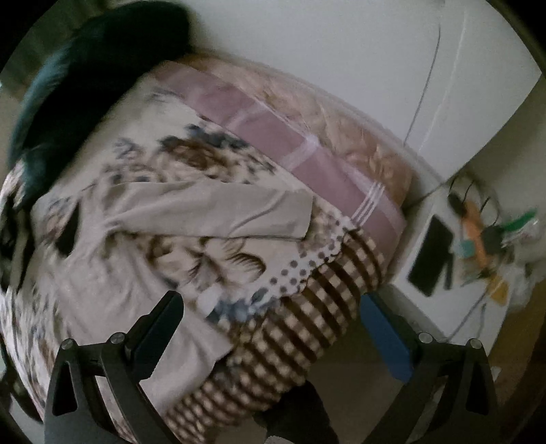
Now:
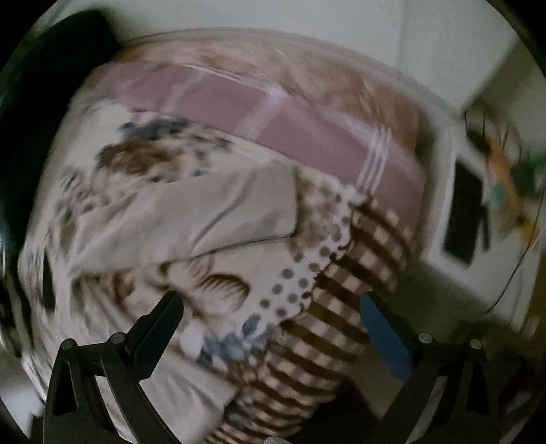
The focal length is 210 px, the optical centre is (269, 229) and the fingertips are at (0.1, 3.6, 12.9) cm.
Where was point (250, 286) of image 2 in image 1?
[266, 266]
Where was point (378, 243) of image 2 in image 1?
[358, 259]
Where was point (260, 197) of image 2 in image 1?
[288, 210]
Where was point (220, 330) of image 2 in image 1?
[234, 295]
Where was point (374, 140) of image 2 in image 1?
[371, 191]
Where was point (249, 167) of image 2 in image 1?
[285, 189]
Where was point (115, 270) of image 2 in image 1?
[157, 233]
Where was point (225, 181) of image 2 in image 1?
[266, 193]
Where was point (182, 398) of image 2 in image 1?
[179, 349]
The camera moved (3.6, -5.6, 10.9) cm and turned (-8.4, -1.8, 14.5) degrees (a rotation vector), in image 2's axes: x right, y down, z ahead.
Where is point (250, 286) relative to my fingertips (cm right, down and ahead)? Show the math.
Match in image 1: (266, 266)
Lens distortion: small
With the camera's turn undone = (266, 266) rotated by (8.4, 1.8, -14.5) degrees = (278, 234)
Parallax in y = 234 - 286 = -52 px
Pixels from centre = 234 - 229 = 5 px
Depth = (focal length * move down - pixels from centre * move ahead) / parallax = (210 * (-5.6) - 5 * 10.9) / (-52) = (-1176 - 54.5) / (-52) = -1230.5 / (-52) = 23.7 cm
Right of the camera ~ -2.3 cm
Down from the camera ~ 6.6 cm
From the fingertips = (right, down, depth) - fingertips = (-2.3, 6.6, 23.7) - (0.1, 3.6, 12.9) = (-2.4, 3.0, 10.8) cm
Between the fingers? no
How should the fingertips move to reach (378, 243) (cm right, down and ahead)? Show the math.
Match in image 1: (358, 259)
Lens distortion: large, but it has little effect on this depth
With the camera's turn undone = (358, 259) rotated by (8.4, 1.8, -14.5) degrees = (366, 204)
Parallax in y = 204 - 243 = -39 px
Pixels from centre = 204 - 229 = -25 px
Depth = (focal length * move down - pixels from centre * move ahead) / parallax = (210 * (-5.6) - (-25) * 10.9) / (-39) = (-1176 - (-272.5)) / (-39) = -903.5 / (-39) = 23.2 cm
Right of the camera ~ 13.2 cm
Down from the camera ~ 1.7 cm
From the fingertips = (right, down, depth) - fingertips = (13.2, 1.7, 23.2) - (0.1, 3.6, 12.9) = (13.1, -1.9, 10.3) cm
Between the fingers? no
